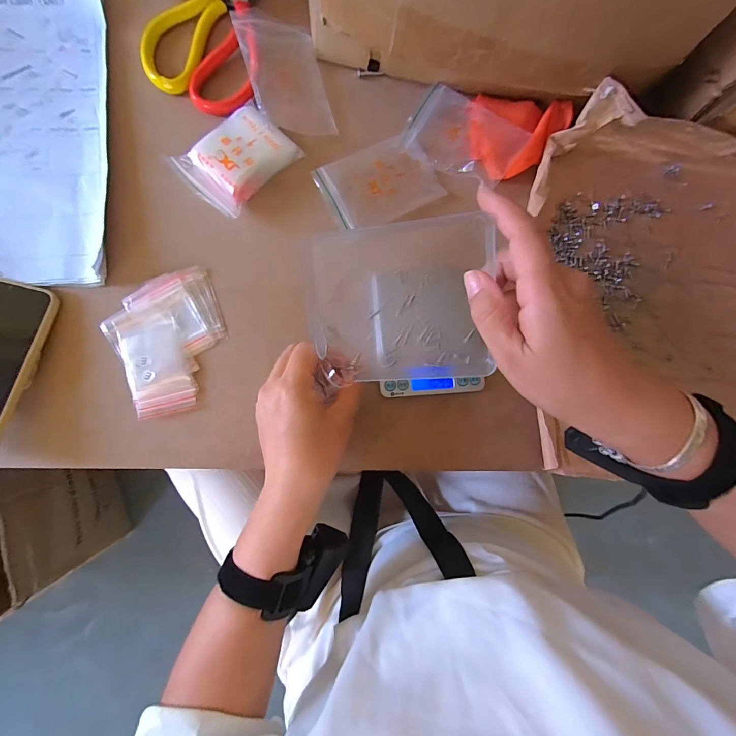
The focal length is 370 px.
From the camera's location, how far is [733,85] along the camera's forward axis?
1.093ft

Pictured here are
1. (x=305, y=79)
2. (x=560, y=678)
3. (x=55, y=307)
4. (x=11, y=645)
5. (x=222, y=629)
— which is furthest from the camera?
(x=11, y=645)

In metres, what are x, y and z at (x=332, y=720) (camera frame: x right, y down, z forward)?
(-0.021, 0.203, 0.211)

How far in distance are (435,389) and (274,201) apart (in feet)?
0.812

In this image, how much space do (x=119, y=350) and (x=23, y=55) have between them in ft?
0.949

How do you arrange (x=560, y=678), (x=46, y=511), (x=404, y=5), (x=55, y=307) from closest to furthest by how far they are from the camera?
(x=560, y=678) → (x=404, y=5) → (x=55, y=307) → (x=46, y=511)

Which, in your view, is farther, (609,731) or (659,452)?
(659,452)

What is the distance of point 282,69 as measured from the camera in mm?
368

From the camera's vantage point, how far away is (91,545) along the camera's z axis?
83.0 centimetres

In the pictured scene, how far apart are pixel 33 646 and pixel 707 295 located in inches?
63.39

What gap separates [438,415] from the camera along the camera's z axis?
0.366 meters

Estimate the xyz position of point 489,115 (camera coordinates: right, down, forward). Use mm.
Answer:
(126, -263, 383)

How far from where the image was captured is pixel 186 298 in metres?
0.347

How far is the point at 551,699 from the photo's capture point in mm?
190

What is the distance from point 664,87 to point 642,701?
0.534 metres

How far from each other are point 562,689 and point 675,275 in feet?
1.392

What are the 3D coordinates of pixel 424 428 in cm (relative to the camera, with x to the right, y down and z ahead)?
(5.6, 6.0, 36.4)

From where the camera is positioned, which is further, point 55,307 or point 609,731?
point 55,307

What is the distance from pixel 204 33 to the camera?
36.0 cm

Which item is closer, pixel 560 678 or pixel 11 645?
pixel 560 678

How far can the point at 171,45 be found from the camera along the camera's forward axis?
35.8 centimetres

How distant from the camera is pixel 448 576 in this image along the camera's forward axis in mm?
337

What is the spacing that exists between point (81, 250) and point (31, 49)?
0.643 ft
